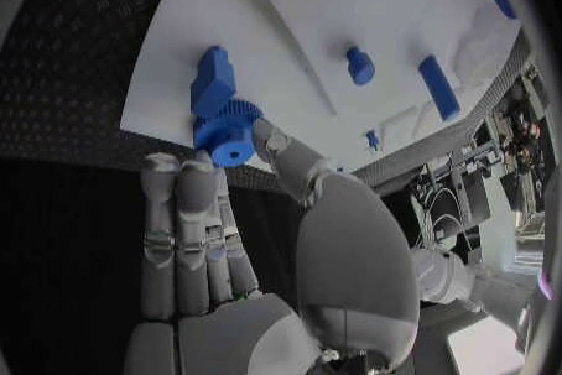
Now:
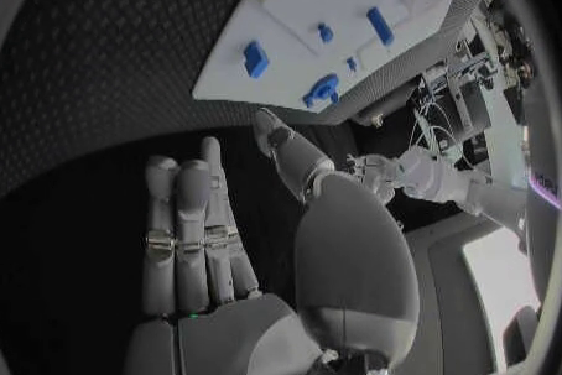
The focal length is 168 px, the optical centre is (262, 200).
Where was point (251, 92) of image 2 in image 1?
hidden
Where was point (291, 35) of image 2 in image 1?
[297, 62]
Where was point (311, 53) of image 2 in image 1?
[323, 109]
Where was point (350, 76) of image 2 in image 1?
[367, 155]
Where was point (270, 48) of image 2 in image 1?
[258, 77]
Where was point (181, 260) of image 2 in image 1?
moved
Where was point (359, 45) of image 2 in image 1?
[387, 116]
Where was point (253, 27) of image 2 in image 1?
[223, 19]
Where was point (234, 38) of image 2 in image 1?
[187, 35]
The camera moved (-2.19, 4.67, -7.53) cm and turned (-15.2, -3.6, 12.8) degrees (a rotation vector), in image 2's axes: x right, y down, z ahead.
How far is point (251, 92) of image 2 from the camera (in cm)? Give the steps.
In image 1: hidden, so can't triangulate
Depth ≈ 21.6 cm
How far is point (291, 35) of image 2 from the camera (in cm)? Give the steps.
In image 1: (297, 62)
Lens distortion: too large to triangulate
Depth ≈ 14.0 cm
